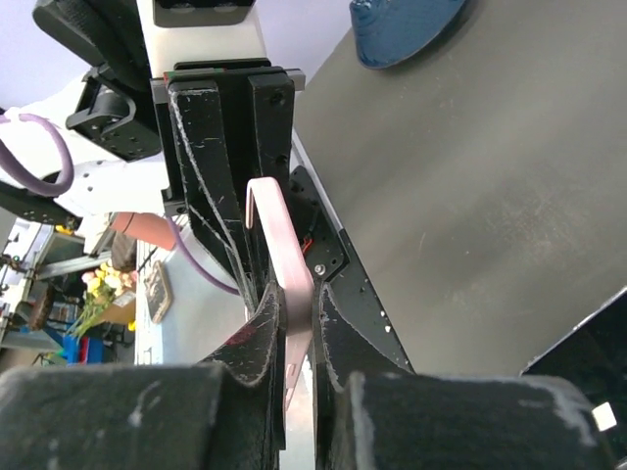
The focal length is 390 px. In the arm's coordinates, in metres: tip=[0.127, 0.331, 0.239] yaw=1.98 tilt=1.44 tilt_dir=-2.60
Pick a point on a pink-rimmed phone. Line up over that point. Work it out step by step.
Pink-rimmed phone: pixel (265, 195)
Going straight down, the gripper lands at: (520, 367)
Gap right in the picture ≈ -0.007 m
Gap up in the picture ≈ 0.040 m
Picture right, in the arm's axes = (cos(yaw), sin(yaw)) = (cos(1.98), sin(1.98)) = (-0.398, 0.917)
Picture up, in the arm's axes = (-sin(yaw), cos(yaw)) = (-0.917, -0.398)
Move = gap right × picture right + gap up × picture up = -0.007 × (-0.398, 0.917) + 0.040 × (-0.917, -0.398) = (-0.034, -0.022) m
Target = tip + move = (0.127, 0.331) + (-0.034, -0.022) = (0.093, 0.309) m
Length of the move = √((-0.034)² + (-0.022)²) = 0.040 m
Lined up before the move (within 0.02 m)? 0.040 ≥ 0.02, so no
